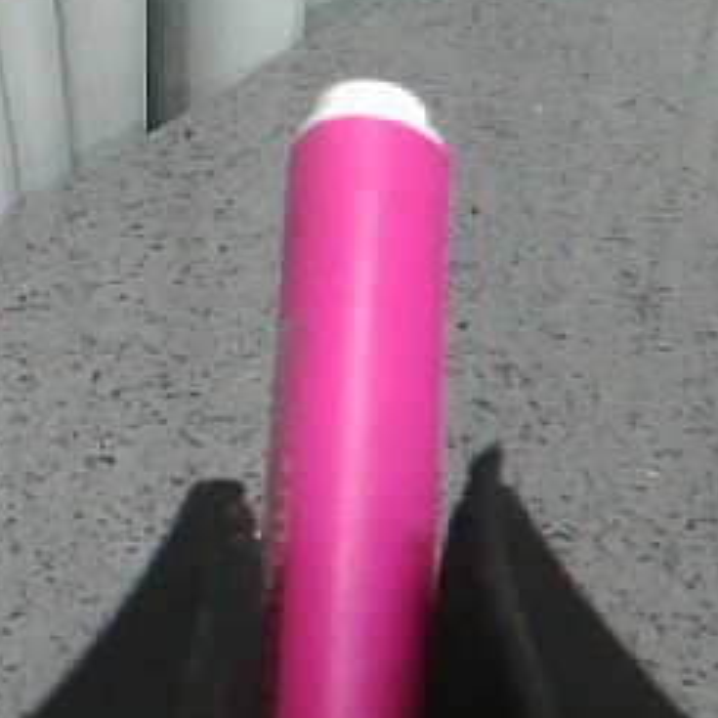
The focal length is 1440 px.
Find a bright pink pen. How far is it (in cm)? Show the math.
Location: (350, 523)
Opposite edges: (267, 508), (434, 516)
Size in the image = √((434 − 267)² + (516 − 508)²) = 167 px
Physical size ≈ 1.2 cm
Depth = focal length × physical size ÷ size in the image = 1440 × 1.2 ÷ 167 = 10.3 cm
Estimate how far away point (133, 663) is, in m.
0.08
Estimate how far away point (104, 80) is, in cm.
40.8
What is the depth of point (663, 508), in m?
0.29
